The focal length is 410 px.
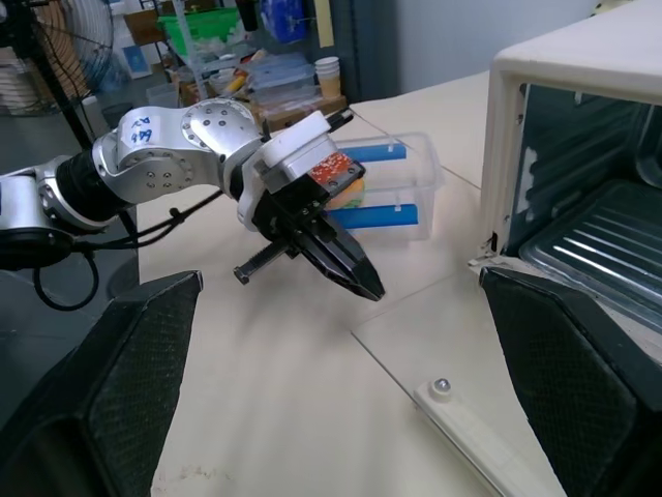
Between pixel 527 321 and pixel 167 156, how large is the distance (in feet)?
0.940

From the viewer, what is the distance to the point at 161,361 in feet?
0.255

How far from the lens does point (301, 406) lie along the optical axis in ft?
0.920

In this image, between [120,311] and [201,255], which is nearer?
[120,311]

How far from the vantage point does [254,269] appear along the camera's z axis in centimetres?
30.1

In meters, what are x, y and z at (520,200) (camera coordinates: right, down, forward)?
(0.150, -0.035, 0.310)

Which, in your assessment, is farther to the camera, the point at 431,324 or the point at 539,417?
the point at 431,324

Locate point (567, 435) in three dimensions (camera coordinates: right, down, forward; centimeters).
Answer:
(4.2, 3.3, 6.9)

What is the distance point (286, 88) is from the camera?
1102 millimetres

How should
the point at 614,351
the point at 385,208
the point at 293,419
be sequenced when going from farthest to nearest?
1. the point at 385,208
2. the point at 293,419
3. the point at 614,351

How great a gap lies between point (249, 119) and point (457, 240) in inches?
8.82

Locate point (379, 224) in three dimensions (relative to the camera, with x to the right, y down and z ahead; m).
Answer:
(0.051, -0.020, 0.386)

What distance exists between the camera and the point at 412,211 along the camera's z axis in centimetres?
38.2

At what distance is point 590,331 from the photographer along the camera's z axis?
6.6 centimetres

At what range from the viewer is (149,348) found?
0.239 ft

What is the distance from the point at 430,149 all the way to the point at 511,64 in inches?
7.57

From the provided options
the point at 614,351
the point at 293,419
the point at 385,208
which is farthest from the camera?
the point at 385,208

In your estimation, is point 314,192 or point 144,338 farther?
point 314,192

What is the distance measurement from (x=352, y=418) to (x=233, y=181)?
0.626 ft

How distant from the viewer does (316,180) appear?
0.989 feet

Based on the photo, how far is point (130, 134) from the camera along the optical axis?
0.301m

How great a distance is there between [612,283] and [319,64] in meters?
0.943

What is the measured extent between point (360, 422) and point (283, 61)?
1172 mm
